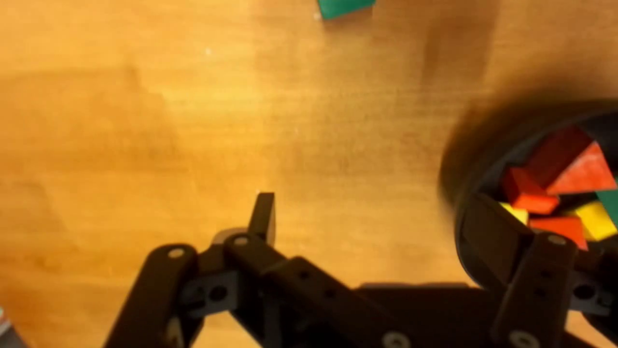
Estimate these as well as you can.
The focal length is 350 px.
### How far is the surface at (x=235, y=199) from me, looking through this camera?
The distance from the camera to the surface at (x=235, y=199) is 332 millimeters.

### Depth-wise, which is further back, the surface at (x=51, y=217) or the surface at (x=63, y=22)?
Checking the surface at (x=51, y=217) against the surface at (x=63, y=22), the farther from the camera turns out to be the surface at (x=51, y=217).

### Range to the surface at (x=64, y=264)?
Seen from the camera, the surface at (x=64, y=264) lies at a depth of 401 millimeters.

